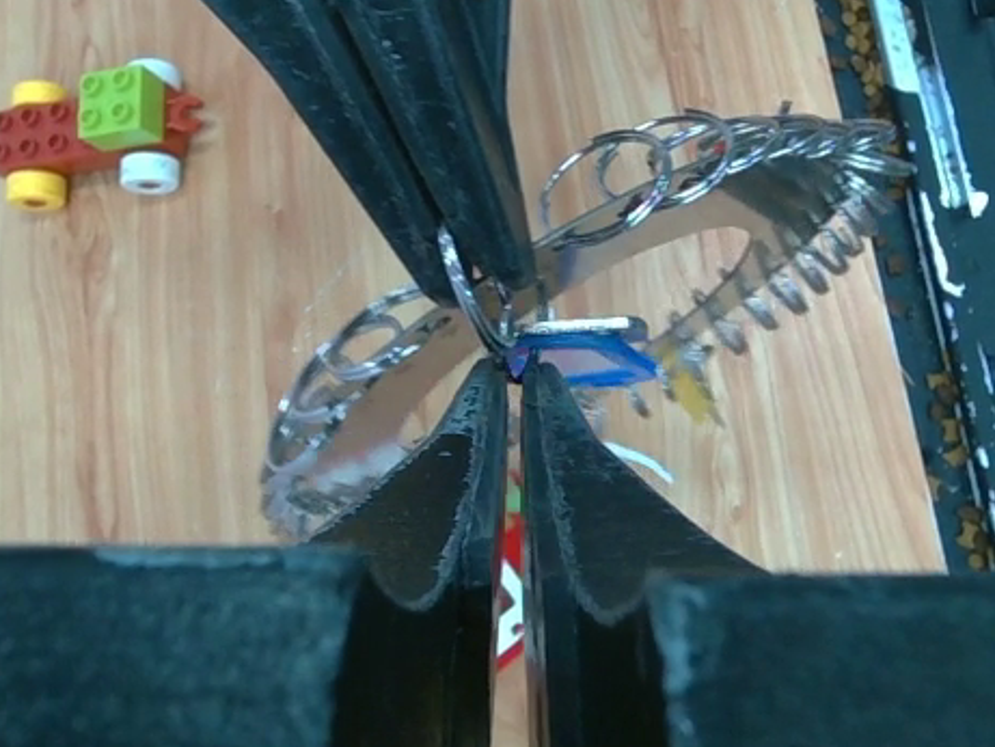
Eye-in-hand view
Is the blue-tagged key near (585,348) left or right of the gripper, and by how much in metres?
From here, 0.011 meters right.
How far forward along the gripper's pointing direction does the blue-tagged key near (585,348) sit relative to the gripper's fingertips in metres?
The blue-tagged key near (585,348): 0.005 meters.
